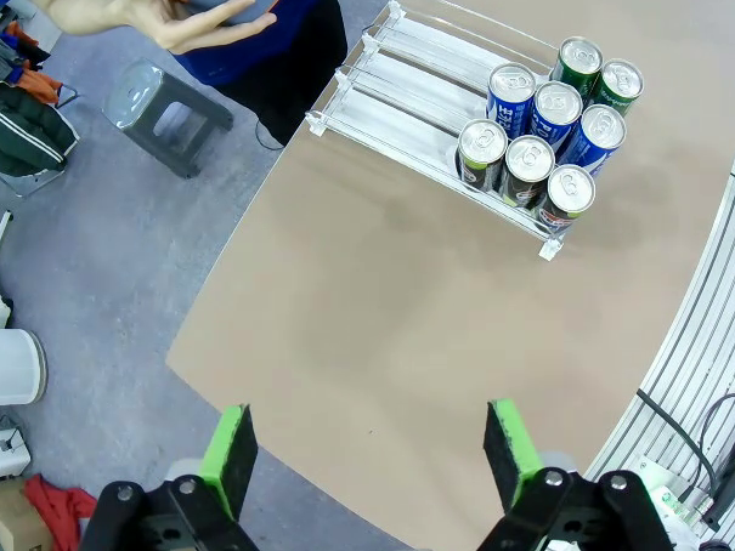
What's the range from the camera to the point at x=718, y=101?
47.9 cm
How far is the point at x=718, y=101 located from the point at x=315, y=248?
66.9 cm
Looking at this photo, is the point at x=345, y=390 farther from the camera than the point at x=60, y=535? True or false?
false
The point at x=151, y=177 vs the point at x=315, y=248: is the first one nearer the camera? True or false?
false
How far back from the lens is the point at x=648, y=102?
50.7 cm
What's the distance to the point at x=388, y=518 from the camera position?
53.1 cm
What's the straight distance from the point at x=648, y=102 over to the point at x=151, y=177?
181.2 cm
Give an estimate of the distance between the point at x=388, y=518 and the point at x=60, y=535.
212.0 cm
